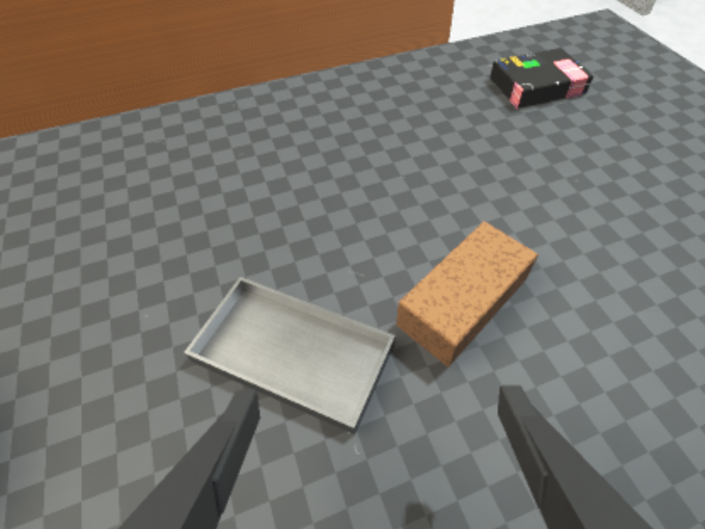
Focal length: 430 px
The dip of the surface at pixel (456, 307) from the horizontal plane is 0 deg.
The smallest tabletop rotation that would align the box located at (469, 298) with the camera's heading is 48 deg.
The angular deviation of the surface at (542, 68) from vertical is 90 deg.
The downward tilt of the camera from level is 53 deg.
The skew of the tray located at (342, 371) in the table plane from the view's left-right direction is 25 deg.
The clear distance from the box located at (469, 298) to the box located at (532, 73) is 5 inches.
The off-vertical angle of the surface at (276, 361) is 90 deg.
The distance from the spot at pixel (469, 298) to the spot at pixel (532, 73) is 8 inches.
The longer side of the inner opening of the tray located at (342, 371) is 3 inches.
